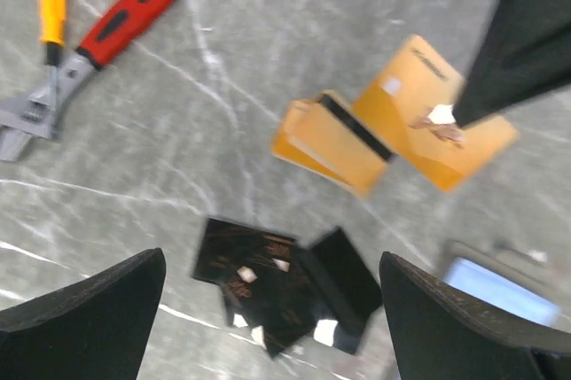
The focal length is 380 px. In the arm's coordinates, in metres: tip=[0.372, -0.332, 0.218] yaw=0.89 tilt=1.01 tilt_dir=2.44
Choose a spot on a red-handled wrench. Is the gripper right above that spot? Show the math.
Red-handled wrench: at (19, 117)
Spot straight below the gripper: (273, 261)
Offset right in the image ~ -0.228 m
Offset up in the image ~ 0.126 m
Image right, in the arm's axes = (cos(yaw), sin(yaw)) = (cos(0.89), sin(0.89)) = (0.629, 0.777)
Image up, in the arm's axes = (-sin(yaw), cos(yaw)) = (-0.777, 0.629)
Move = offset right * image right + offset up * image up = -0.228 * (0.629, 0.777) + 0.126 * (-0.777, 0.629) = (-0.241, -0.098) m
New position = tip + move = (0.372, -0.332) + (-0.241, -0.098) = (0.131, -0.430) m
Distance to move = sqrt((-0.241)**2 + (-0.098)**2) = 0.260 m
Lined up (within 0.02 m)? 0.260 >= 0.02, so no
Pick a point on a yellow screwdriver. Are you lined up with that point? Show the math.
Yellow screwdriver: at (53, 26)
Spot straight below the gripper: (273, 261)
Offset right in the image ~ -0.202 m
Offset up in the image ~ 0.210 m
Image right, in the arm's axes = (cos(yaw), sin(yaw)) = (cos(0.89), sin(0.89)) = (0.629, 0.777)
Image up, in the arm's axes = (-sin(yaw), cos(yaw)) = (-0.777, 0.629)
Move = offset right * image right + offset up * image up = -0.202 * (0.629, 0.777) + 0.210 * (-0.777, 0.629) = (-0.290, -0.025) m
New position = tip + move = (0.372, -0.332) + (-0.290, -0.025) = (0.082, -0.357) m
Distance to move = sqrt((-0.290)**2 + (-0.025)**2) = 0.291 m
Lined up (within 0.02 m)? 0.291 >= 0.02, so no
